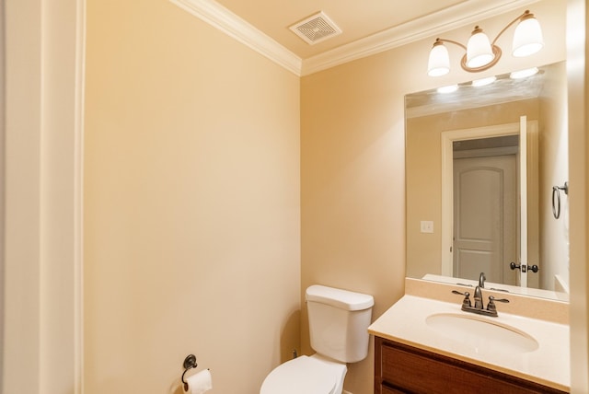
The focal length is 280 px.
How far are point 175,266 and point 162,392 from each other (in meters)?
0.56

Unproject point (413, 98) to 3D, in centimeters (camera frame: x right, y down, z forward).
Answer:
(72, -59, 168)

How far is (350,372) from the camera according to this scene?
6.17 feet

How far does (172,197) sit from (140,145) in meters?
0.27

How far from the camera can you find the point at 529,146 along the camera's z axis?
1392 millimetres

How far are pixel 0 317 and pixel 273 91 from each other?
1.79 m

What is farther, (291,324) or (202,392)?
(291,324)

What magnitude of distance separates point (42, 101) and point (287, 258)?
1.75 meters

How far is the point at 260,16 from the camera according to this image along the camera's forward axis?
5.18 feet

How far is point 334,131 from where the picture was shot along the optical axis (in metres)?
1.98

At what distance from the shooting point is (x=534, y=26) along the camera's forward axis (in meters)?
1.24

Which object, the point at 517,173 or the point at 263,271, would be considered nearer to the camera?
the point at 517,173

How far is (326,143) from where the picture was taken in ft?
6.63

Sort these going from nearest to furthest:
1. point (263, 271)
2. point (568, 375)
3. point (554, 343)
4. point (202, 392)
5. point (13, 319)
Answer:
point (13, 319)
point (568, 375)
point (554, 343)
point (202, 392)
point (263, 271)

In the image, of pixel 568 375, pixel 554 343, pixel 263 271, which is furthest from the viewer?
pixel 263 271

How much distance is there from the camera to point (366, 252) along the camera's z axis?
1.84 metres

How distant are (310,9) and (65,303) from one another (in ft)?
5.49

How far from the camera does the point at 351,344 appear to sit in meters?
1.70

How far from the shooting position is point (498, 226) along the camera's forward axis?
4.80ft

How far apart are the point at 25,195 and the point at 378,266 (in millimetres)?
1730

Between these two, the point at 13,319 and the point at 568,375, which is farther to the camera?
the point at 568,375

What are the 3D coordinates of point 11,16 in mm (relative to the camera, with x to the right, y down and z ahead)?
(-390, -250, 384)

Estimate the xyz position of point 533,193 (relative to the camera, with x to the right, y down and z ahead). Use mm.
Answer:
(1194, -16, 1390)
